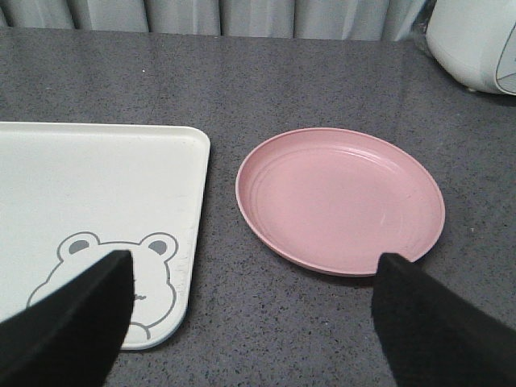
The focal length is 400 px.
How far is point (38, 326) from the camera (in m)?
0.076
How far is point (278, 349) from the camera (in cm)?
30.4
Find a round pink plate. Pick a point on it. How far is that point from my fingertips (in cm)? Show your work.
Where the fingertips would meet: pixel (257, 282), depth ≈ 12.0 cm
Round pink plate: pixel (334, 197), depth ≈ 41.2 cm
Ahead = object depth - fingertip depth = 41.2 - 12.0 = 29.2 cm
Right of the fingertips ≈ 7.9 cm
Down from the fingertips ≈ -1.4 cm
Total distance = √(ahead² + right² + down²) = √(29.2² + 7.9² + (-1.4)²) = 30.3 cm
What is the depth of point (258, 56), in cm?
66.4
